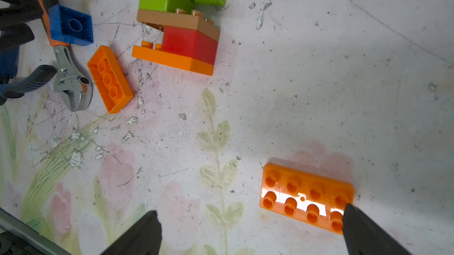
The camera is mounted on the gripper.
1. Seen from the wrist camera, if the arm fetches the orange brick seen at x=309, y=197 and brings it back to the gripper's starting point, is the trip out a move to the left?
no
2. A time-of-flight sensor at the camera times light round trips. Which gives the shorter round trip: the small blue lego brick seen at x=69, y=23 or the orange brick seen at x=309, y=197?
the orange brick
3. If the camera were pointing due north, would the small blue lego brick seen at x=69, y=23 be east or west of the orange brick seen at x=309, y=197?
west
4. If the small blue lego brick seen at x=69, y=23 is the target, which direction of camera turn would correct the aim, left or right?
left
